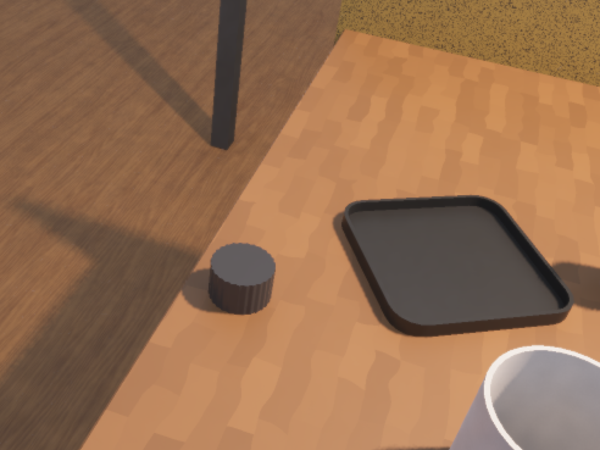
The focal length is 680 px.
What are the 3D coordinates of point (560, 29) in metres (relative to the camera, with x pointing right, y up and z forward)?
(0.319, 0.239, 0.874)

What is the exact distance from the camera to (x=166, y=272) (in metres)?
1.61

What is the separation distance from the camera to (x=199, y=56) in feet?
8.39

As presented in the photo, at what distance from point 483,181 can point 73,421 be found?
3.044ft

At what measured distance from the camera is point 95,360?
54.11 inches

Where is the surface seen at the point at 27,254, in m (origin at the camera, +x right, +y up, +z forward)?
(-0.648, -0.069, 1.592)

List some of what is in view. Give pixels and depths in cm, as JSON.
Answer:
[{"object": "cap", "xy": [242, 278], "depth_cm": 47.9}, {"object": "tray", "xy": [453, 266], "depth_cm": 56.6}, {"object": "mug", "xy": [565, 435], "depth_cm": 40.3}]

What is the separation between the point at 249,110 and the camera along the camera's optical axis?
2.29 metres

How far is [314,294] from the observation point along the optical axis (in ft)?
1.71

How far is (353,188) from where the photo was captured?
2.104 feet

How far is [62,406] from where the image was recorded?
1275mm

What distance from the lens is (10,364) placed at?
1.33 meters

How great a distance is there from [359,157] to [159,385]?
0.34 meters
